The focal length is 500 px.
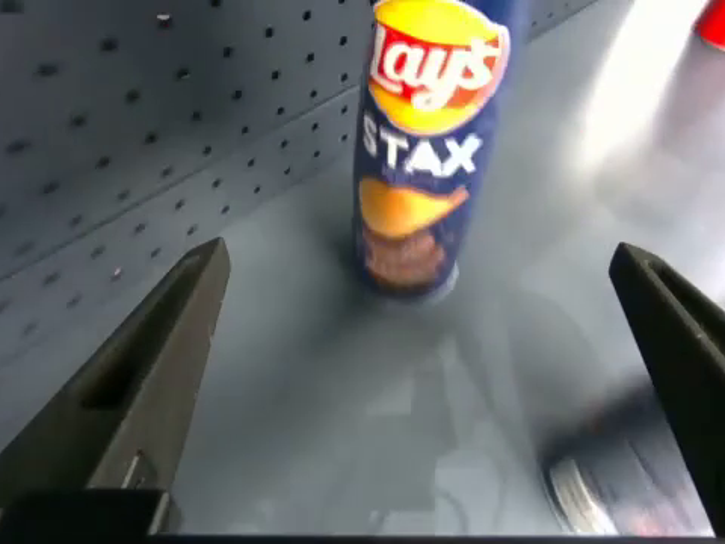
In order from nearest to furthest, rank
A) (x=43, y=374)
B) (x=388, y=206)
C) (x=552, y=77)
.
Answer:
(x=388, y=206)
(x=43, y=374)
(x=552, y=77)

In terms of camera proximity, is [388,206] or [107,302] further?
[107,302]

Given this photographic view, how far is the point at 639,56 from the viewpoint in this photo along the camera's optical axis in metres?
0.447

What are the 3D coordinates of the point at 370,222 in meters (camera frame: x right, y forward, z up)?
(0.005, 0.243, 0.024)

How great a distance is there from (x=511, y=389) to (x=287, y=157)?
0.199 metres

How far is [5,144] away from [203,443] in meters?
0.159

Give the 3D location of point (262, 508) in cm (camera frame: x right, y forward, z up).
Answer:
(-4.7, 23.4, -11.2)

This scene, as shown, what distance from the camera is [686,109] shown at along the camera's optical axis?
40.5cm

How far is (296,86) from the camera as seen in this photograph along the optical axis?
0.295 metres

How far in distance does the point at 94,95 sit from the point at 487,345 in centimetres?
23.0

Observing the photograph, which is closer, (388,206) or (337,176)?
(388,206)

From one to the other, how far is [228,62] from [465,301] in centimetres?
18.4

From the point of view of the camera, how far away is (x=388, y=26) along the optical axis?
0.537ft

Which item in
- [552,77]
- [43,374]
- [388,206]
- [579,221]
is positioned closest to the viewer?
[388,206]

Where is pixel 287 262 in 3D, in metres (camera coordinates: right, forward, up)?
(-0.046, 0.312, 0.006)

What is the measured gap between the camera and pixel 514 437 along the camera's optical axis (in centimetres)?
25.1

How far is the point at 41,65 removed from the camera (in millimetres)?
203

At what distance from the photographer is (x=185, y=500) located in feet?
0.775

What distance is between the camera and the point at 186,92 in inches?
9.95

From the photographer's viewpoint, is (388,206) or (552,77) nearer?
(388,206)

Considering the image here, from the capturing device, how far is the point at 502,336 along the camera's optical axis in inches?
11.04

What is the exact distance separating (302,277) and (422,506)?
146 mm

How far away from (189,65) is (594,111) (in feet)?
1.046
